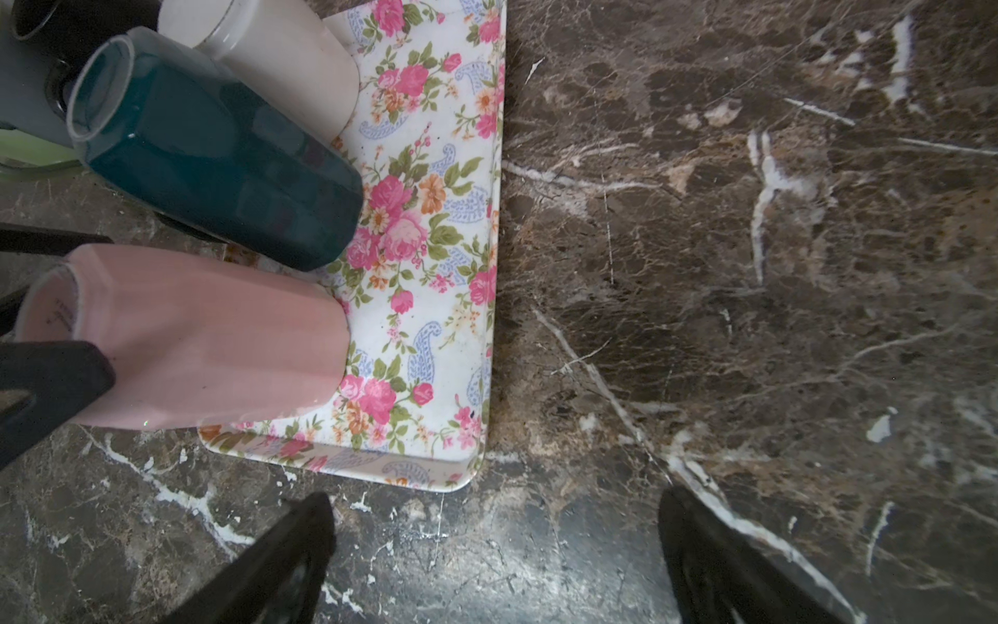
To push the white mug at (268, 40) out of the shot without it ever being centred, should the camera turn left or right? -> Right
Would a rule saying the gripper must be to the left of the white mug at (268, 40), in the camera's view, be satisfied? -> No
